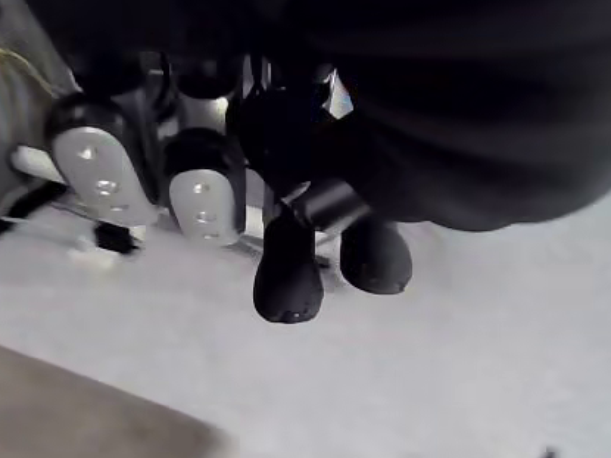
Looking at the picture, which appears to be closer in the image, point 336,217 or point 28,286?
point 336,217

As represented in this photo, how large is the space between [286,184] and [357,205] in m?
0.017

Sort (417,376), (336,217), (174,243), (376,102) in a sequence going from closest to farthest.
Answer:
1. (376,102)
2. (336,217)
3. (417,376)
4. (174,243)

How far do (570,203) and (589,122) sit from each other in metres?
0.016

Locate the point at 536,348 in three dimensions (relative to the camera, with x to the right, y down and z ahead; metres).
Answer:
(0.343, 0.180, 0.685)

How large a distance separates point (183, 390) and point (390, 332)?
313 millimetres

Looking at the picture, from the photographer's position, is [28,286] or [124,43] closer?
[124,43]

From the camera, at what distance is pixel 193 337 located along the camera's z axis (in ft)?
2.010

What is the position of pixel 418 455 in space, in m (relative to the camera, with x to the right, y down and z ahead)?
(0.131, 0.266, 0.518)

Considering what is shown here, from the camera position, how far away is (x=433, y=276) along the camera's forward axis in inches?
31.06

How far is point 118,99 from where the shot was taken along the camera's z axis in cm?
9.1

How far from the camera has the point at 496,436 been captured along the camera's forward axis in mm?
554

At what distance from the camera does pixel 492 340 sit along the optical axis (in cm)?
68.4

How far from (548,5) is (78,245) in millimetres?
802

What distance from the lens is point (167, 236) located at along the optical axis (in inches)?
31.01

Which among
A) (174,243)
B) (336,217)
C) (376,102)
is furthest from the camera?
(174,243)

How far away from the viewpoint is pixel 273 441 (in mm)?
507

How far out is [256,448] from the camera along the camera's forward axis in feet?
1.630

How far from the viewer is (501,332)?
0.701 m

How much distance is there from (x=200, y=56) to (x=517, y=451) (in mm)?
613

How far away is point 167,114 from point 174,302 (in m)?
0.597

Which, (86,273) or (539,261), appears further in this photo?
(539,261)

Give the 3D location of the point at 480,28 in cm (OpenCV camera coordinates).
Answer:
(1.9, -2.2, 5.3)
